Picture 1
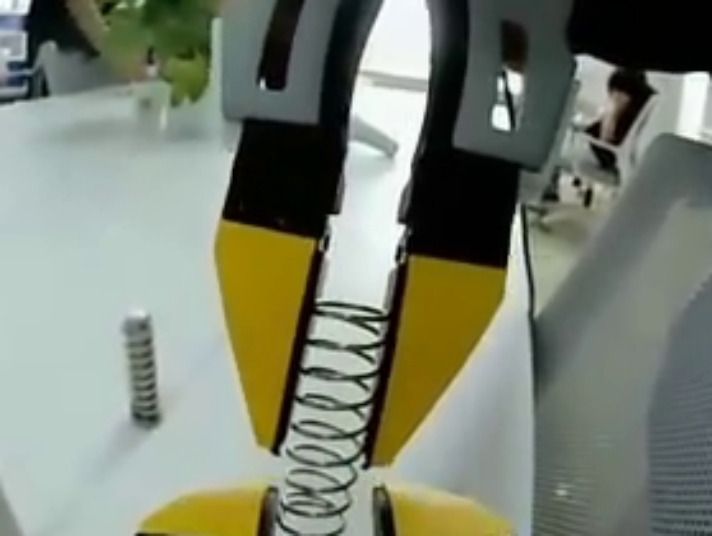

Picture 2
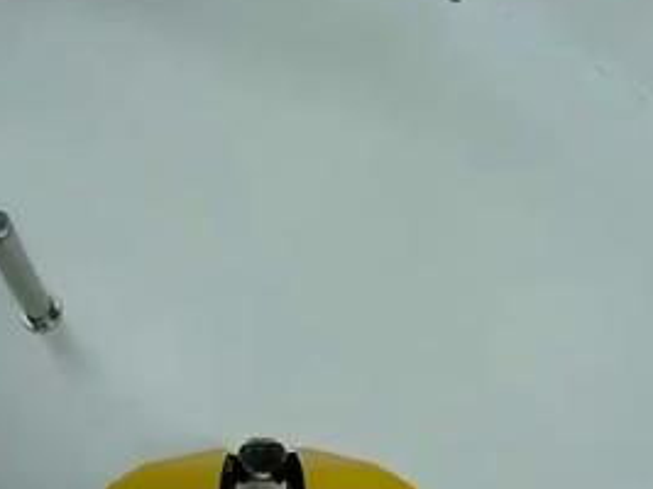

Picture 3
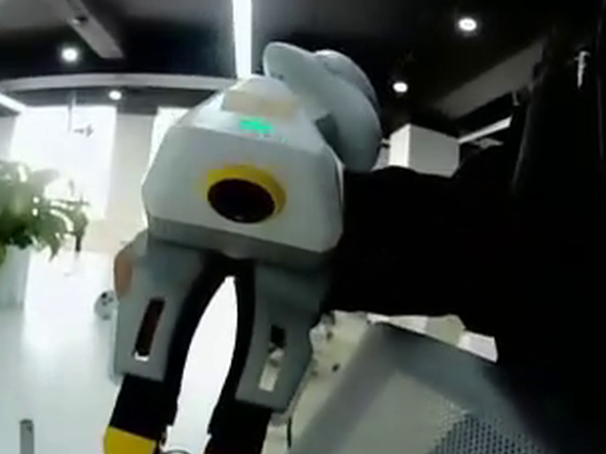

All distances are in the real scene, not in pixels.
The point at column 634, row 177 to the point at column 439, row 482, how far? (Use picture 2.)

Somewhere around 0.250 m.

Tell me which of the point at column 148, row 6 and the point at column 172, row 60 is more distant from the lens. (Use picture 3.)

The point at column 172, row 60, it's more distant.

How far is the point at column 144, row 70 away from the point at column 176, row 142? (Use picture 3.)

About 5.044 m.

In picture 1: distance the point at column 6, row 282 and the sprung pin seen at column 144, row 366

Estimated: 0.204 m.

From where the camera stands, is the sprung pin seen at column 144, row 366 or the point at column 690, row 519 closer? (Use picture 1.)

the point at column 690, row 519

